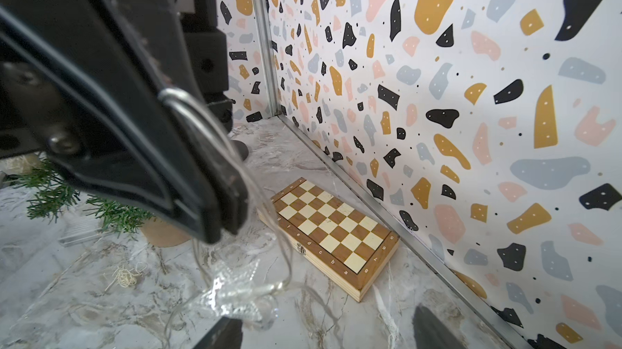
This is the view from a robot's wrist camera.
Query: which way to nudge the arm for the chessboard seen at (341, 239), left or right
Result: Confirmed: right.
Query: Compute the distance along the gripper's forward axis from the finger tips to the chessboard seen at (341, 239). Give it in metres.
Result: It's 0.250 metres.
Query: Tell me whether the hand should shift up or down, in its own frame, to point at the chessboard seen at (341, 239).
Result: Move the gripper down.
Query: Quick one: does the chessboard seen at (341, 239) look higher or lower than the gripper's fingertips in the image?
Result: The chessboard seen at (341, 239) is higher in the image.
